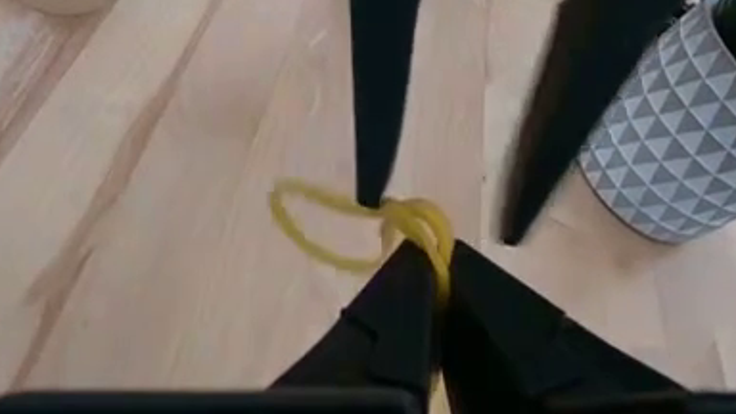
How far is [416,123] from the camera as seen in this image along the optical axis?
0.387 m

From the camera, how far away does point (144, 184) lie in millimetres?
280

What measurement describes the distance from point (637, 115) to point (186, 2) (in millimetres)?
289

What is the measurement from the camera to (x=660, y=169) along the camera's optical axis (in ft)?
1.298

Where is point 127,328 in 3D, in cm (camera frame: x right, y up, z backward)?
(-9.3, -4.7, -24.7)

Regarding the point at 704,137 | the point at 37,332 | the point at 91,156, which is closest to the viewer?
the point at 37,332

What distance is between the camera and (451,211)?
36.2cm

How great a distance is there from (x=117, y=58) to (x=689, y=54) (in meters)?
0.329

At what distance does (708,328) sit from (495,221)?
172 millimetres

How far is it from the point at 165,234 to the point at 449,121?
203 millimetres

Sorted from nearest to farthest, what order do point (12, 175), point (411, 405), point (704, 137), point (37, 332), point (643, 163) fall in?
point (411, 405)
point (37, 332)
point (12, 175)
point (704, 137)
point (643, 163)

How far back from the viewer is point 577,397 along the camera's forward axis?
58 millimetres

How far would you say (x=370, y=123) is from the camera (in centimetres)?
10.7

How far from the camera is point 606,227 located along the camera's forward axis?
42.5 centimetres

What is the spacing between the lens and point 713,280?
0.451 meters

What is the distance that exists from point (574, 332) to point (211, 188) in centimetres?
24.4

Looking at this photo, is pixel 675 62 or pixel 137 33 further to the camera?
pixel 675 62

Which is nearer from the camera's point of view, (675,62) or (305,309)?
(305,309)

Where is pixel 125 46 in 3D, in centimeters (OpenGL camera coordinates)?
(-12.3, 8.2, -31.2)

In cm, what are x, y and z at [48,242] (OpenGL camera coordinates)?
(-12.6, -1.4, -24.9)

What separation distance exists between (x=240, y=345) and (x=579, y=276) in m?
0.220

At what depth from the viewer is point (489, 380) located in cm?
7.4

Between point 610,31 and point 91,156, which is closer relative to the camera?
point 610,31
